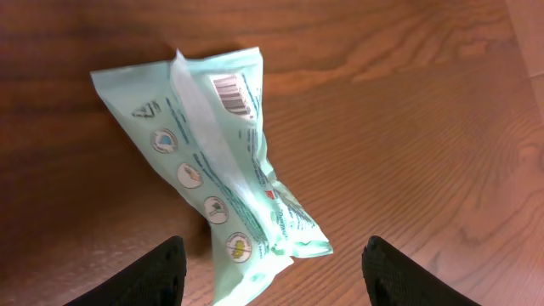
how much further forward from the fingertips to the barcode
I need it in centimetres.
About 7.1 centimeters.

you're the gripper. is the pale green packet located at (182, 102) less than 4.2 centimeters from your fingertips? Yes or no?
No.

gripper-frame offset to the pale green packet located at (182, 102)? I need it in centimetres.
4.1 centimeters to the left, 3.8 centimeters up and 5.0 centimeters forward.

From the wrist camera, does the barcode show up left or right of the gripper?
Left.

